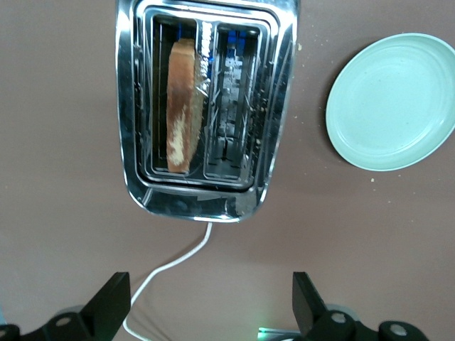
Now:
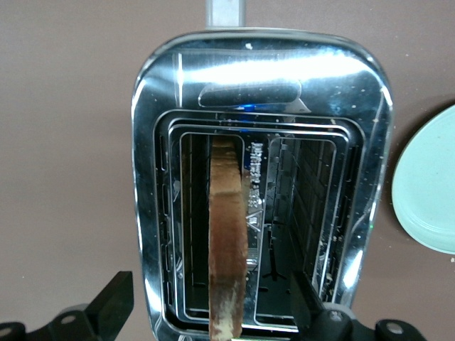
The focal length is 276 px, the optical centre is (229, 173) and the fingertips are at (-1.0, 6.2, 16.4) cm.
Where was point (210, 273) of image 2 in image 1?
[167, 100]
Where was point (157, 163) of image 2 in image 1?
[134, 39]
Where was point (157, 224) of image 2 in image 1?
[133, 88]
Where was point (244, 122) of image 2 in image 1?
[197, 9]
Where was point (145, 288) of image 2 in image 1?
[121, 145]
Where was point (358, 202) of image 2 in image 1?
[276, 75]
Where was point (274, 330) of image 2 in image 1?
[219, 184]
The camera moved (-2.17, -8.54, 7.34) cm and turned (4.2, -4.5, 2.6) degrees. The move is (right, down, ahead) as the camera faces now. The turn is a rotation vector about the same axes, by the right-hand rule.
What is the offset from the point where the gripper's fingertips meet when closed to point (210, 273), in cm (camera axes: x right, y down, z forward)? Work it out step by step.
Same point in image 1: (167, 100)
Lens distortion: small
With the camera's turn undone = (167, 100) rotated by (-4.2, 4.5, -2.6) degrees = (188, 124)
Shift in y = 124 − 273 = -149 px
Pixels from centre = 124 − 173 = -49 px
Depth = (focal length × move down − pixels from centre × move ahead) / shift = (276 × (-8.54) − (-49) × 7.34) / (-149) = (-2357.04 − (-359.66)) / (-149) = -1997.38 / (-149) = 13.4 cm
Right of the camera = (x − centre x) × depth / focal length = (210 − 229) × 13.4 / 276 = -0.9 cm
Down from the camera = (y − centre y) × depth / focal length = (273 − 173) × 13.4 / 276 = 4.9 cm
Offset = (right, down, depth) − fingertips = (-0.9, 4.9, 13.4) − (-1.0, 6.2, 16.4) = (0.1, -1.3, -3.0) cm
Between the fingers? maybe
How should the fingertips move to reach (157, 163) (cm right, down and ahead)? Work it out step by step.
Same point in image 1: (134, 39)
Lens distortion: small
With the camera's turn undone = (134, 39) rotated by (-4.2, 4.5, -2.6) degrees = (155, 70)
Shift in y = 70 − 163 = -93 px
Pixels from centre = 70 − 173 = -103 px
Depth = (focal length × move down − pixels from centre × move ahead) / shift = (276 × (-8.54) − (-103) × 7.34) / (-93) = (-2357.04 − (-756.02)) / (-93) = -1601.02 / (-93) = 17.2 cm
Right of the camera = (x − centre x) × depth / focal length = (157 − 229) × 17.2 / 276 = -4.5 cm
Down from the camera = (y − centre y) × depth / focal length = (163 − 173) × 17.2 / 276 = -0.6 cm
Offset = (right, down, depth) − fingertips = (-4.5, -0.6, 17.2) − (-1.0, 6.2, 16.4) = (-3.5, -6.8, 0.8) cm
Between the fingers? no
